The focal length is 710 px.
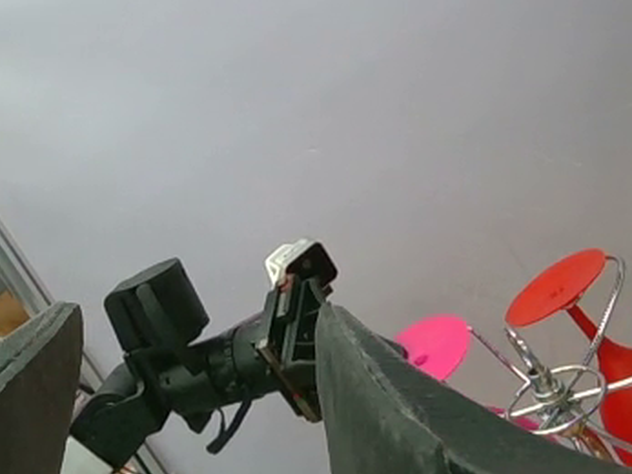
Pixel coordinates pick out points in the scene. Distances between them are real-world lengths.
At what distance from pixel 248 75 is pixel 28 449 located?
2.418 ft

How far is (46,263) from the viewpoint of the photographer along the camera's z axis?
0.932 meters

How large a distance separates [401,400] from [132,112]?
31.74 inches

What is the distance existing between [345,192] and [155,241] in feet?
0.827

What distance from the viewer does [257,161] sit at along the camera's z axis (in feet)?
2.754

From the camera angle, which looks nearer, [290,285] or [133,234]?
[290,285]

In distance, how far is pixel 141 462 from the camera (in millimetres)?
987

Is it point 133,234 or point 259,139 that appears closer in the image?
point 259,139

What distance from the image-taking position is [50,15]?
2.709 feet

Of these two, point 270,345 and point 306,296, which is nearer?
point 270,345

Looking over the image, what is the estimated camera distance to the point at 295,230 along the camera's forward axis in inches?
33.77

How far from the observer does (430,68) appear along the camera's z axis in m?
0.776

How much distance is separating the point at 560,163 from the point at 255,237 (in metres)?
0.350

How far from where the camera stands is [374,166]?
819mm

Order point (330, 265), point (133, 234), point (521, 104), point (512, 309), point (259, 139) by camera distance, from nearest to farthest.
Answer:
point (512, 309)
point (330, 265)
point (521, 104)
point (259, 139)
point (133, 234)

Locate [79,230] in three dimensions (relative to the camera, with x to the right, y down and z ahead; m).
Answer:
(-0.313, -0.008, 0.908)

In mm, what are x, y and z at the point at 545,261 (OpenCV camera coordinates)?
(251, 27, 820)

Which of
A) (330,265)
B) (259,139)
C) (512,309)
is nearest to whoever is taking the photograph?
(512,309)

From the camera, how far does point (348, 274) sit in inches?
33.99

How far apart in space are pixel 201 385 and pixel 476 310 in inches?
15.91

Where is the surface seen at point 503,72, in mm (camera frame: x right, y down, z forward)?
(193, -172, 765)

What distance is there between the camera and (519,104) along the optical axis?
2.536 feet

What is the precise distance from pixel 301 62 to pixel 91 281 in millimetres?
404
